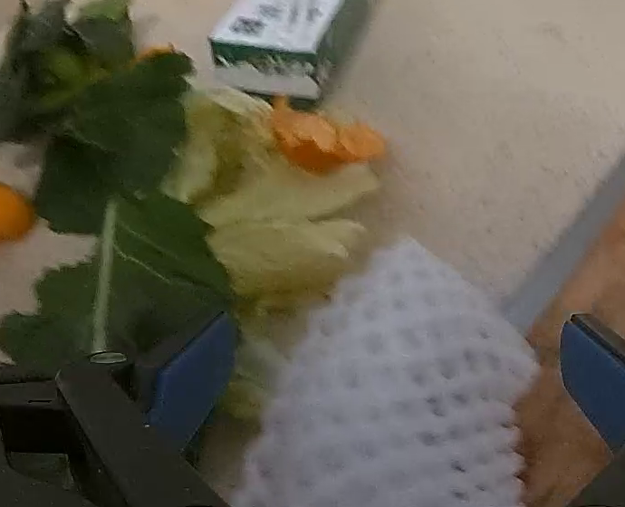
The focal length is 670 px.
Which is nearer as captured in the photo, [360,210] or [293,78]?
[360,210]

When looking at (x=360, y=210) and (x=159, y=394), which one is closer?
(x=159, y=394)

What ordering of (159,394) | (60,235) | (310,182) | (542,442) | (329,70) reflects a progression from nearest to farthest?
(159,394) < (542,442) < (310,182) < (60,235) < (329,70)

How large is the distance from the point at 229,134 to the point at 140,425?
0.723ft

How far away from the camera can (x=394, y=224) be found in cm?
27.9

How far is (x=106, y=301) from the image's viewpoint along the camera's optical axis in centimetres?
23.9

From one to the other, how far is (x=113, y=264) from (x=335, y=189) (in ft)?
0.303

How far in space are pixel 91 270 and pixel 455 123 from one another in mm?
181

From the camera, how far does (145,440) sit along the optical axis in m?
0.078

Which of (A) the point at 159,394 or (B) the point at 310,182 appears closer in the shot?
(A) the point at 159,394

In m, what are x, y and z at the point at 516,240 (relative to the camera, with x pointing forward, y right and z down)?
(0.263, 0.081, -0.005)

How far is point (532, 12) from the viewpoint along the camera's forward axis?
1.240 ft

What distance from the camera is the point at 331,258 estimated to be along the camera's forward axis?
0.245 meters

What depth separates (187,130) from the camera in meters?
0.276

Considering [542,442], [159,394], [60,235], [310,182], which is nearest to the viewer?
[159,394]

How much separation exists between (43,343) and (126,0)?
24.4 centimetres

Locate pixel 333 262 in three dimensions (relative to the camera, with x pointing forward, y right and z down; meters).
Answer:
(0.247, 0.008, 0.003)

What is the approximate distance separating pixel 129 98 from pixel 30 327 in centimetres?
10.8

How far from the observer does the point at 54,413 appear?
8.8cm

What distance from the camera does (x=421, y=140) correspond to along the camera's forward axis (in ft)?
1.024

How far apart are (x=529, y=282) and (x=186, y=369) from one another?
169 millimetres

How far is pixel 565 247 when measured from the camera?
0.252 m

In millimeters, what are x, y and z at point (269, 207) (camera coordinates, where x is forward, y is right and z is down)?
(266, -17, -18)
